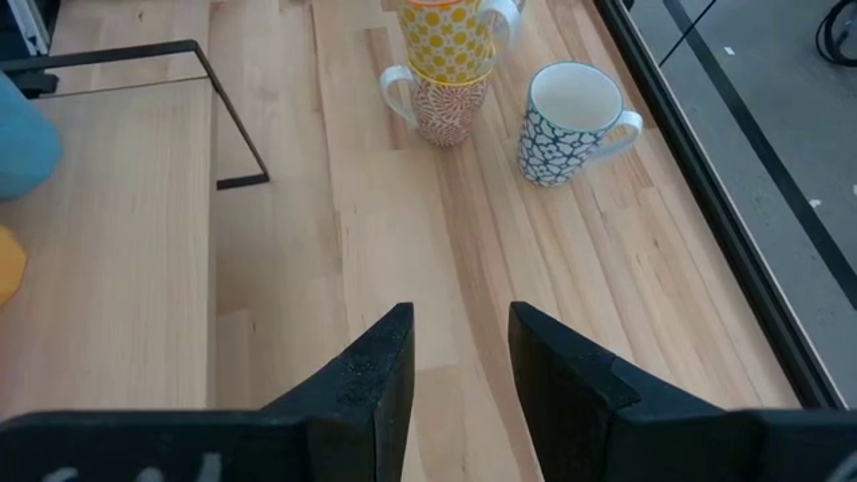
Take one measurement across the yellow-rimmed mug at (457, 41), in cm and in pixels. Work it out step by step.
True span: about 9.3 cm
Edge pixels: (406, 41), (516, 41)
Span in the image = 516 - 406 = 110 px
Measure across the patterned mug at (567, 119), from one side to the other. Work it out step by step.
True span: about 9.8 cm
Edge pixels: (541, 70), (590, 161)
Span in the image = sqrt((590 - 541)^2 + (161 - 70)^2) = 103 px
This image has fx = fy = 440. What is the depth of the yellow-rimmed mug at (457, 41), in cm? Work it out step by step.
Distance from the camera = focal length * true span / span in the image = 440 * 9.3 / 110 = 37.2 cm
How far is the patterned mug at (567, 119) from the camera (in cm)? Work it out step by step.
Distance from the camera = focal length * true span / span in the image = 440 * 9.8 / 103 = 41.9 cm
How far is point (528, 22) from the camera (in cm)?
59.4
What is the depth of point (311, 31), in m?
0.575
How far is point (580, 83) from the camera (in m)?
0.412
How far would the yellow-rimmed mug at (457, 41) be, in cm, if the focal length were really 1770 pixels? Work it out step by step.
Distance from the camera = focal length * true span / span in the image = 1770 * 9.3 / 110 = 149.6 cm
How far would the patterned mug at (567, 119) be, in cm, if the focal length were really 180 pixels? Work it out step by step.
Distance from the camera = focal length * true span / span in the image = 180 * 9.8 / 103 = 17.1 cm
